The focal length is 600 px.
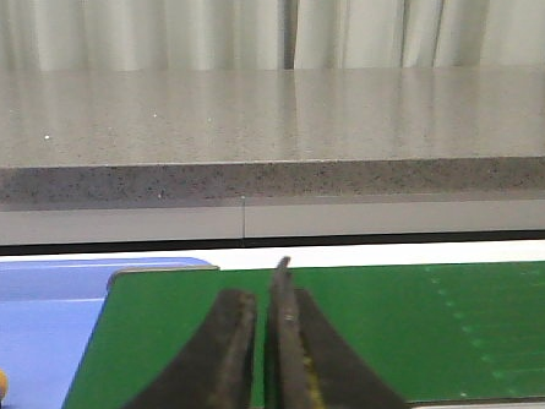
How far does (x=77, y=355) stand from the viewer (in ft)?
1.504

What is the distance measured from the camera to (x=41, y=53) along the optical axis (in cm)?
114.6

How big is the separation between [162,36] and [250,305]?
3.791 feet

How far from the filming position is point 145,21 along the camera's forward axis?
1159mm

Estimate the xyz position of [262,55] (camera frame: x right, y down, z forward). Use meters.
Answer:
(-0.020, -0.297, 1.191)

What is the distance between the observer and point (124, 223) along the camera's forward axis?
2.056 ft

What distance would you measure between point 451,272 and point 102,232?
362mm

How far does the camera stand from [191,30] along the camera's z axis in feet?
3.825

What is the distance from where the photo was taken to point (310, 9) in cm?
116.3

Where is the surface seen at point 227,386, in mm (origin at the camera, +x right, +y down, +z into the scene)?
(-6, 24, 80)

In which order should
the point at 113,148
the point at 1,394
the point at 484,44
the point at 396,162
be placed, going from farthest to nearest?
the point at 484,44 > the point at 113,148 > the point at 396,162 > the point at 1,394

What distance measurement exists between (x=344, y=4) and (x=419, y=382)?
97.9 cm

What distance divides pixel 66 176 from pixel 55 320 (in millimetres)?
156

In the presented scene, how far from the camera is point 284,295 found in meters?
0.113

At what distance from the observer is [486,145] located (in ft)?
2.131

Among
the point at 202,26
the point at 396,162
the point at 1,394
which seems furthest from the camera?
the point at 202,26

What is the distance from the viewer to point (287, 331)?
0.323 feet

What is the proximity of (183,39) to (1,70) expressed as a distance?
0.359 m

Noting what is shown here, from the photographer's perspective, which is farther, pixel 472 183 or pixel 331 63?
pixel 331 63

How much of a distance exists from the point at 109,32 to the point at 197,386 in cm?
118.5

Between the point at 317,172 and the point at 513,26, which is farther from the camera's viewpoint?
the point at 513,26

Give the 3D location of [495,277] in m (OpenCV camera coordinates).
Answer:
(0.158, 0.052, 0.432)

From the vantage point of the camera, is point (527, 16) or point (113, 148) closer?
point (113, 148)
